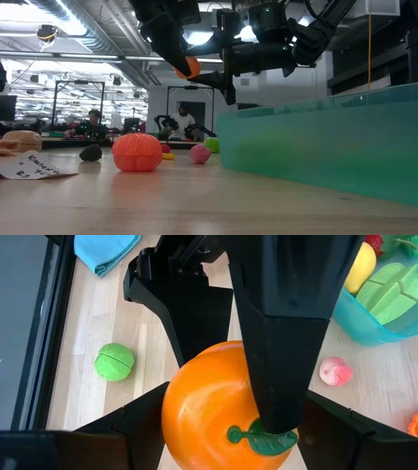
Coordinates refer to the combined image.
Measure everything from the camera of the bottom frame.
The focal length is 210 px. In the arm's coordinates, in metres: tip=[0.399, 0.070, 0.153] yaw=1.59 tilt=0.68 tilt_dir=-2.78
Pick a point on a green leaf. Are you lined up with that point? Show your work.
Green leaf: pixel (261, 442)
Going straight down, the gripper lands at: (230, 391)
Offset right in the picture ≈ 0.016 m
Offset up in the picture ≈ -0.021 m
Picture right, in the arm's axes = (cos(yaw), sin(yaw)) = (cos(1.59), sin(1.59)) = (-0.019, 1.000)
Picture up, in the arm's axes = (-sin(yaw), cos(yaw)) = (-1.000, -0.019)
Move = offset right · picture right + offset up · picture up = 0.016 · (-0.019, 1.000) + (-0.021) · (-1.000, -0.019) = (0.021, 0.016) m
Target = tip + move = (0.399, 0.070) + (0.021, 0.016) = (0.420, 0.086) m
Distance to move = √(0.021² + 0.016²) = 0.026 m
Lined up (within 0.02 m)? 0.026 ≥ 0.02, so no
